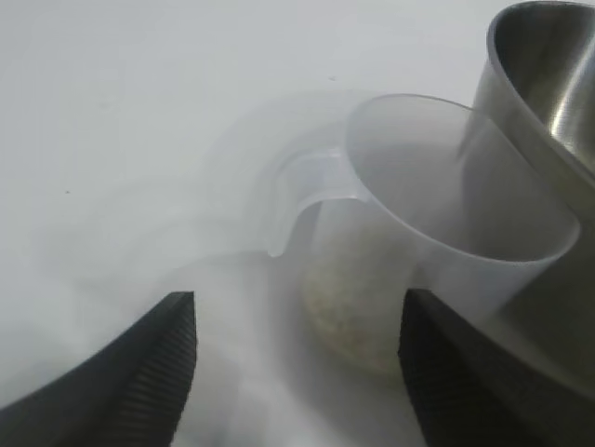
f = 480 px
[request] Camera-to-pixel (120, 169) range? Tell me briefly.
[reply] Maybe 22.8 cm.
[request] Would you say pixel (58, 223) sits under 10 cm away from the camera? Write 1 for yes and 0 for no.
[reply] 0
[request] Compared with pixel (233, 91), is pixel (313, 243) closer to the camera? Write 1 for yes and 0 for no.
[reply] 1
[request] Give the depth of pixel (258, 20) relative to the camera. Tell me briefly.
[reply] Somewhere near 36.9 cm.
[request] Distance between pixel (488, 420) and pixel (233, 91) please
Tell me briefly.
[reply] ~25.5 cm
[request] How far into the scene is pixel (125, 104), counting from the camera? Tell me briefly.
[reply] About 26.2 cm from the camera.
